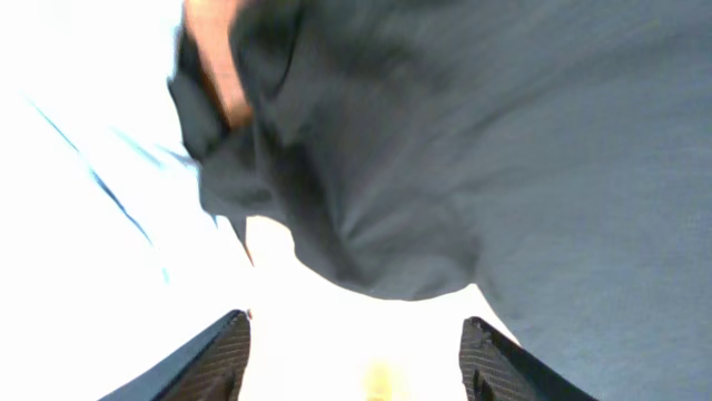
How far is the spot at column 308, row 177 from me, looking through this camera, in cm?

20.2 cm

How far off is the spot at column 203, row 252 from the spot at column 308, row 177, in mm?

79 mm

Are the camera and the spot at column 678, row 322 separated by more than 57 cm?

no

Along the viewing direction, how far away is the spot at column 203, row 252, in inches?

8.5 in

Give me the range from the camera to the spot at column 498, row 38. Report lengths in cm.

15.6 cm

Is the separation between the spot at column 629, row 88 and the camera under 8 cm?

no

